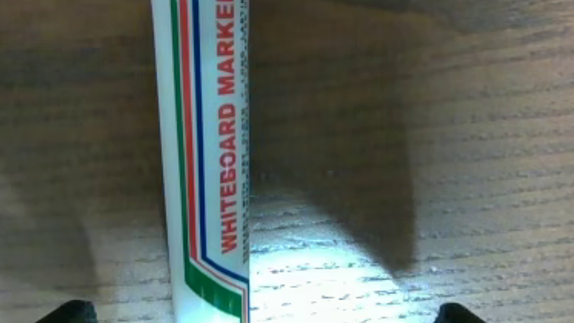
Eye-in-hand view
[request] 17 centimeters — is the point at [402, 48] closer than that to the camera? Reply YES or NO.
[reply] YES.
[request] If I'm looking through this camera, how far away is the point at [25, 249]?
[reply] 9.8 centimeters.
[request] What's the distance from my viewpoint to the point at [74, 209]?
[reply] 9.7 centimeters.
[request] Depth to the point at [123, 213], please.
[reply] 9.8 centimeters.
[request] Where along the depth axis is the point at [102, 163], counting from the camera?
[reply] 9.5 centimeters.
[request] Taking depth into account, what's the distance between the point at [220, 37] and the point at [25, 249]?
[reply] 6.1 centimeters.
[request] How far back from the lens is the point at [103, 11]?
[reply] 8.7 centimeters.
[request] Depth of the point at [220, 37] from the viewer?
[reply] 7.6 centimeters.
